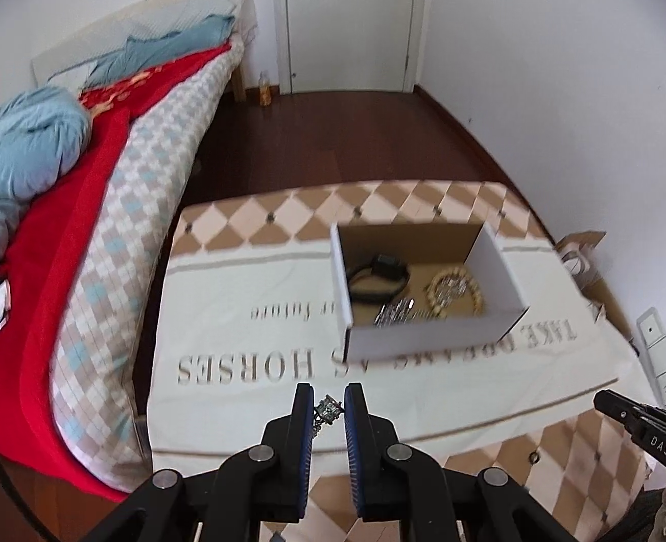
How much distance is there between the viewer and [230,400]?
10.63 inches

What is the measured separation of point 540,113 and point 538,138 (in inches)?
4.17

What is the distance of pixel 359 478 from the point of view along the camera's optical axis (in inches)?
2.54

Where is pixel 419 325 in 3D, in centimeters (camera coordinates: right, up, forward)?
(7.3, -4.5, 25.5)

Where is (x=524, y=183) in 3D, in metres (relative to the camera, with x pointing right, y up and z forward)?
(0.800, 0.393, 1.112)

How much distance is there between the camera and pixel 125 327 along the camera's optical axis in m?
0.343

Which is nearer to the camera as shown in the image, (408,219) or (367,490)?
(367,490)

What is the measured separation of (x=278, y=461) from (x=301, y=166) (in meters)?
1.340

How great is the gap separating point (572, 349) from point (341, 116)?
1.695 meters

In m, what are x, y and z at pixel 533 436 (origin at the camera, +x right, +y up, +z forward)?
(0.213, -0.164, 0.245)

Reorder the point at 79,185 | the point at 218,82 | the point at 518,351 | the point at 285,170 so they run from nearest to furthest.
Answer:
the point at 518,351 → the point at 79,185 → the point at 218,82 → the point at 285,170

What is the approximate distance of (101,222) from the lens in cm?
40.1

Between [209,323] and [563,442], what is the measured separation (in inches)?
16.53

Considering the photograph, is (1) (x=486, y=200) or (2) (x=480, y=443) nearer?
(2) (x=480, y=443)

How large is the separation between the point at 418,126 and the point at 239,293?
1.662m

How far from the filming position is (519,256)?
1.311 feet

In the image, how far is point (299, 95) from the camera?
6.221ft

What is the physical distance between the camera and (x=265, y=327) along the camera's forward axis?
322 millimetres

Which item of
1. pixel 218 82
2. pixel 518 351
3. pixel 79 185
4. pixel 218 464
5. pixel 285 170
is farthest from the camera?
pixel 285 170

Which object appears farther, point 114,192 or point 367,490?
point 114,192

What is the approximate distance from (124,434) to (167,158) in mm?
526

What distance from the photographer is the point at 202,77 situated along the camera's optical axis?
0.888m

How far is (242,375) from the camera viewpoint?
0.288 meters
